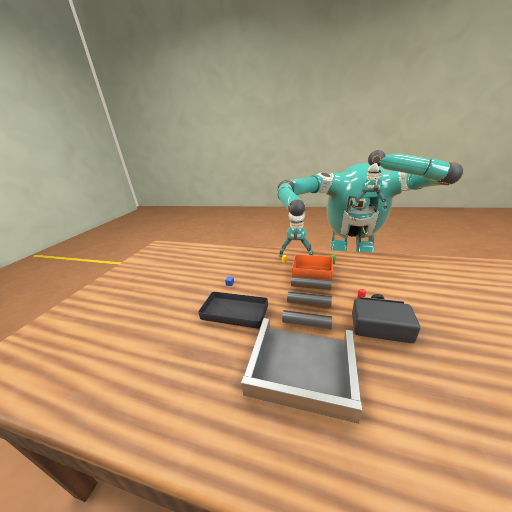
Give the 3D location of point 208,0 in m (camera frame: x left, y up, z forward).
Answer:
(0.742, 3.992, 3.562)

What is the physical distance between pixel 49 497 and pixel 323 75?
5151mm

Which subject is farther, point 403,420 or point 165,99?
point 165,99

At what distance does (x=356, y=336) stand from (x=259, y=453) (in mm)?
400

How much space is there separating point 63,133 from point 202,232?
2912 mm

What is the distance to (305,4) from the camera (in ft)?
10.818

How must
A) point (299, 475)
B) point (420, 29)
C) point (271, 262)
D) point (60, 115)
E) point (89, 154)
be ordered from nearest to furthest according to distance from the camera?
point (299, 475), point (271, 262), point (420, 29), point (60, 115), point (89, 154)

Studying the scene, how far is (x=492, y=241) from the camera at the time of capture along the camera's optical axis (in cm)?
283.4

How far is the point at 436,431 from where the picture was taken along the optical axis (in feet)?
1.501

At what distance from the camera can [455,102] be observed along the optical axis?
3.363 m

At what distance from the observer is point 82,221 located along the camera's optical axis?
428.0 centimetres

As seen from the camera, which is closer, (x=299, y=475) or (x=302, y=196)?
(x=299, y=475)

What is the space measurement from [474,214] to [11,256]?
7.099m

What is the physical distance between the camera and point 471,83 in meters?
3.228

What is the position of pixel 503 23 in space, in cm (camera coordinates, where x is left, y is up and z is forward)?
(-315.1, 296.0, 290.3)

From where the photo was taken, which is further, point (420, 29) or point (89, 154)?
point (89, 154)

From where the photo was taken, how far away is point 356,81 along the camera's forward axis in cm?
354.8

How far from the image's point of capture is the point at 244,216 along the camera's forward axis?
442.5 cm

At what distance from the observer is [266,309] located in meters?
0.795

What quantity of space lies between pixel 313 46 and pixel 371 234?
3642 mm

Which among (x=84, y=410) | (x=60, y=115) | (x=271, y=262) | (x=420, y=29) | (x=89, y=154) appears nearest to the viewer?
(x=84, y=410)

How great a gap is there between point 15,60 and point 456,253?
20.966ft

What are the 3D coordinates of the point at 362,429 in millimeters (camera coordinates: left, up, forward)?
(-220, -358, 470)
